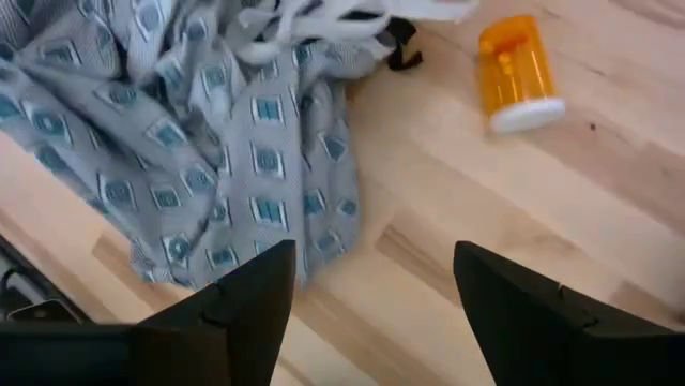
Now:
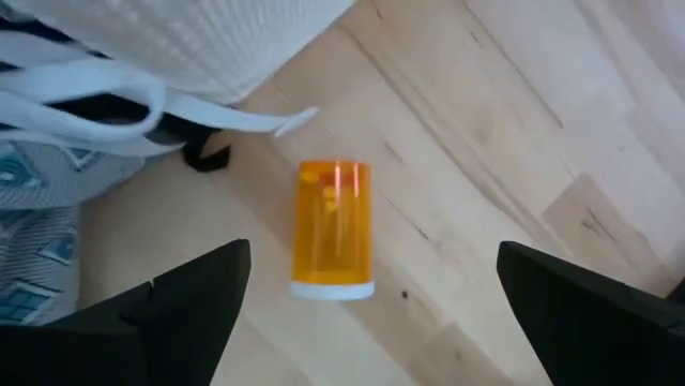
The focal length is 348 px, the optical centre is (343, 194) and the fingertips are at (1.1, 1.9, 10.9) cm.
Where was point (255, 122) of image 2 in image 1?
[443, 11]
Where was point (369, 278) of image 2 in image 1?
[558, 98]
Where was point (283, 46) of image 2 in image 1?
out of view
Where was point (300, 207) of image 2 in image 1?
[483, 74]
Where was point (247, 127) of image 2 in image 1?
[438, 17]
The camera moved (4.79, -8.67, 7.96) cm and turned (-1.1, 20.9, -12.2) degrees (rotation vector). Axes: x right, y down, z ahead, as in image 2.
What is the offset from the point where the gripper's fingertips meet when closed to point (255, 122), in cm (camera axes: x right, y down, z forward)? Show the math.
In image 1: (443, 11)
Lens distortion: small
Without the rotation = (443, 11) rotated by (1.1, -20.9, 12.2) degrees = (350, 24)
Parallax in y = 24 − 122 = -98 px
Pixels from centre = 24 − 194 = -170 px
Depth = (focal length × move down − pixels from centre × move ahead) ÷ parallax = (348 × (-8.67) − (-170) × 7.96) ÷ (-98) = (-3017.16 − (-1353.2)) ÷ (-98) = -1663.96 ÷ (-98) = 17.0 cm
Right of the camera = (x − centre x) × depth ÷ focal length = (255 − 343) × 17.0 ÷ 348 = -4.3 cm
Down from the camera = (y − centre y) × depth ÷ focal length = (122 − 194) × 17.0 ÷ 348 = -3.5 cm
From the fingertips = (right, down, depth) − fingertips = (-4.3, -3.5, 17.0) − (1.1, 1.9, 10.9) = (-5.4, -5.4, 6.1) cm
Between the fingers? no
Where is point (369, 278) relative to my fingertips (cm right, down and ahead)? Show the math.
In image 1: (558, 98)
Lens distortion: small
Without the rotation = (558, 98) rotated by (1.1, -20.9, 12.2) degrees = (424, 134)
Parallax in y = 134 − 278 = -144 px
Pixels from centre = 134 − 194 = -60 px
Depth = (focal length × move down − pixels from centre × move ahead) ÷ parallax = (348 × (-8.67) − (-60) × 7.96) ÷ (-144) = (-3017.16 − (-477.6)) ÷ (-144) = -2539.56 ÷ (-144) = 17.6 cm
Right of the camera = (x − centre x) × depth ÷ focal length = (369 − 343) × 17.6 ÷ 348 = 1.3 cm
Down from the camera = (y − centre y) × depth ÷ focal length = (278 − 194) × 17.6 ÷ 348 = 4.2 cm
From the fingertips = (right, down, depth) − fingertips = (1.3, 4.2, 17.6) − (1.1, 1.9, 10.9) = (0.2, 2.3, 6.7) cm
Between the fingers? no
